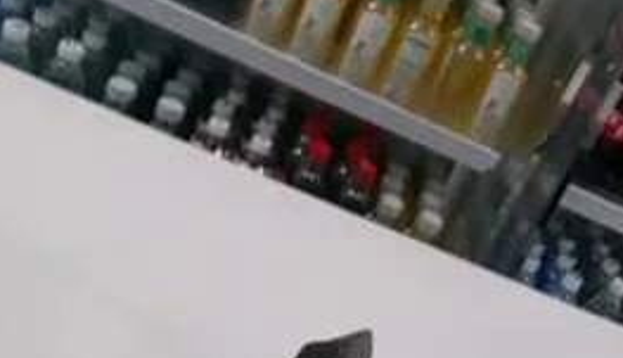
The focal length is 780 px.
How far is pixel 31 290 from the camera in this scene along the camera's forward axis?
0.455 m

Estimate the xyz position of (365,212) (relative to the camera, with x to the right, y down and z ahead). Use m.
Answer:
(0.089, 0.051, 1.233)

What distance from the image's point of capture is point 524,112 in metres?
1.135

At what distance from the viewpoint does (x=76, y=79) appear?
1219 mm

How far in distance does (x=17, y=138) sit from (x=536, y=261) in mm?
904

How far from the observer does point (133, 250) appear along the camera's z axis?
0.515 meters

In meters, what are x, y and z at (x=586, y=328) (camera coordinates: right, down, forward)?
(0.236, 0.130, 0.645)

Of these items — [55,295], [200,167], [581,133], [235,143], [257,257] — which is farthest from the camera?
[235,143]

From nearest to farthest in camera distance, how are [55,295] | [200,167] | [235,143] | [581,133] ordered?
[55,295] < [200,167] < [581,133] < [235,143]

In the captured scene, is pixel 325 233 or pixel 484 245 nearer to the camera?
pixel 325 233

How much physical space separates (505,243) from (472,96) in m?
0.228

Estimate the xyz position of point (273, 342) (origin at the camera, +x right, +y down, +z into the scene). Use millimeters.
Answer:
(-20, 98, 488)

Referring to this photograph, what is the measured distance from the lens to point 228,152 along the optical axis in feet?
4.063

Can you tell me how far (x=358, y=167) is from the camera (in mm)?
1221

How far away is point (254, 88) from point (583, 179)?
0.579 metres

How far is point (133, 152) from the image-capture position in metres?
0.610

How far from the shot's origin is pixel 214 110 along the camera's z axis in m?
1.275

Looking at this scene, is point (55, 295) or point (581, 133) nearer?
point (55, 295)

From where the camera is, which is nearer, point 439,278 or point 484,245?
point 439,278

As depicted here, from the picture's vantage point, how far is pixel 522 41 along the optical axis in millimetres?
1128

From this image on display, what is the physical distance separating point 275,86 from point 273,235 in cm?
80.7

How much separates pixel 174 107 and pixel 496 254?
52.5 centimetres

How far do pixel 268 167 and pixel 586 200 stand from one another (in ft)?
1.623
